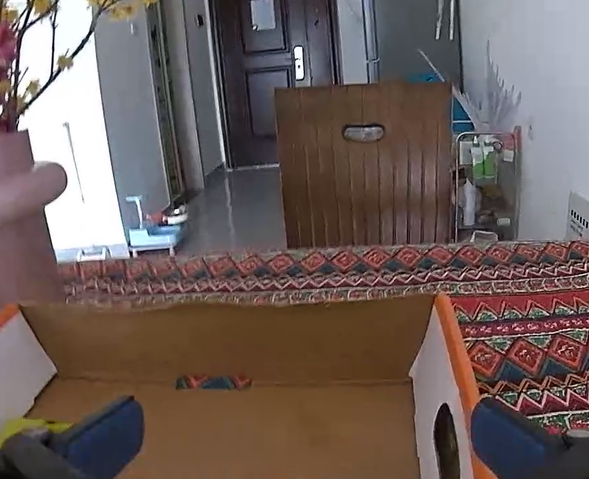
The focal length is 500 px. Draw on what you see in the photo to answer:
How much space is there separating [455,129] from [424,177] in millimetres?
1169

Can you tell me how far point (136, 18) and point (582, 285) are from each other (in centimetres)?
328.8

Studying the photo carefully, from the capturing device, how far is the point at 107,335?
1.164ft

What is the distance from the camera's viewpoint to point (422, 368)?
0.31 metres

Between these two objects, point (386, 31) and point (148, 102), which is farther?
point (148, 102)

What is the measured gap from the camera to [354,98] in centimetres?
108.3

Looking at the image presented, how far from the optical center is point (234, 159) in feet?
15.48

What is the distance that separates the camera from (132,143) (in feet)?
9.77

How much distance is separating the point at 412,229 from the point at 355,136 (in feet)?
0.80

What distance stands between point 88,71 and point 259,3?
2.27m

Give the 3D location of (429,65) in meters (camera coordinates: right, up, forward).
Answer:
(0.776, 1.031, 2.756)

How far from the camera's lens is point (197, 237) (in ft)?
10.01

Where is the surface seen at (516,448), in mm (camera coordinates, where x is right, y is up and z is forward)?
(48, -45, 95)

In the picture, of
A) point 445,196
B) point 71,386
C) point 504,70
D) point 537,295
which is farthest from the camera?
point 504,70

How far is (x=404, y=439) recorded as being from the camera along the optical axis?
282 mm

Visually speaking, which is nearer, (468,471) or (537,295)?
(468,471)

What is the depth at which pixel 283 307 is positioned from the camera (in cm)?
32.6

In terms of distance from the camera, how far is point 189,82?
148.84 inches

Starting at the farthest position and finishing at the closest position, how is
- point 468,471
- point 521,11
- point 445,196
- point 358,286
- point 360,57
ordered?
point 360,57, point 521,11, point 445,196, point 358,286, point 468,471

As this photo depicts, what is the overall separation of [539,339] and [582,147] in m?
1.12

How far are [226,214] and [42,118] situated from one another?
1405 millimetres

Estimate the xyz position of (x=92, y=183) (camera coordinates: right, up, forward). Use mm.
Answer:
(-1166, 338, 2749)

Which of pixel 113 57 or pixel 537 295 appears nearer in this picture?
pixel 537 295
